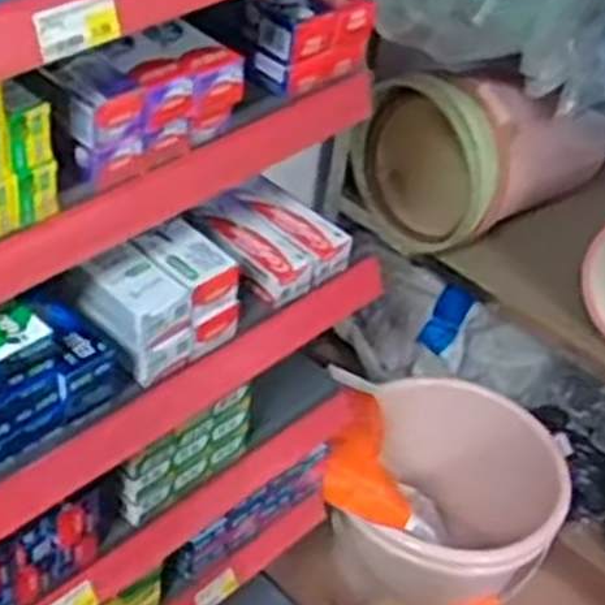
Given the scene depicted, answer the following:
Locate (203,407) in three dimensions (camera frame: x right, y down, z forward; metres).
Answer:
(-0.092, 0.098, 0.960)

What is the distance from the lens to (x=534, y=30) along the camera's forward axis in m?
1.348

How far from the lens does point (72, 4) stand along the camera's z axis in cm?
65.4

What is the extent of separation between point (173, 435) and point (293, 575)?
2.726 ft

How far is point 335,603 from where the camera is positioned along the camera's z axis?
174.0 cm

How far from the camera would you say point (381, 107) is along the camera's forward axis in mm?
1545

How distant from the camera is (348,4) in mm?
901

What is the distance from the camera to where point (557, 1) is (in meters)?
1.291

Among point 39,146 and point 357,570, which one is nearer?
point 39,146

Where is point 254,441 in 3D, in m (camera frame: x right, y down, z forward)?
(-0.052, 0.151, 1.120)

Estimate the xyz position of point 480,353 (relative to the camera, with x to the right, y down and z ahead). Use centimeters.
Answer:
(32.5, 9.4, 192.3)

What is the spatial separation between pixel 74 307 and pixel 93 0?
30.2 cm

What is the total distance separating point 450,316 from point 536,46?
0.553 metres

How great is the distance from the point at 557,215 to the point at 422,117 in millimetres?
261

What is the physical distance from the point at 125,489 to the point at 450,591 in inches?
28.36

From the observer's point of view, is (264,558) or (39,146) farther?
(264,558)

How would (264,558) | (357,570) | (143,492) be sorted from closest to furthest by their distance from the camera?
(143,492)
(264,558)
(357,570)

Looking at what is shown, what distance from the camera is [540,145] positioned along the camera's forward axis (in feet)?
4.958

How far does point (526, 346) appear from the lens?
1.900m

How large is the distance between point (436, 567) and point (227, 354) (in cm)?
66.1

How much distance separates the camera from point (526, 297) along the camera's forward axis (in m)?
1.595

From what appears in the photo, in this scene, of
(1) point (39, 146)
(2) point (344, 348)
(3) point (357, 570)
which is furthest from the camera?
(2) point (344, 348)

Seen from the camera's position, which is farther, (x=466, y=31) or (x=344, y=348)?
(x=344, y=348)
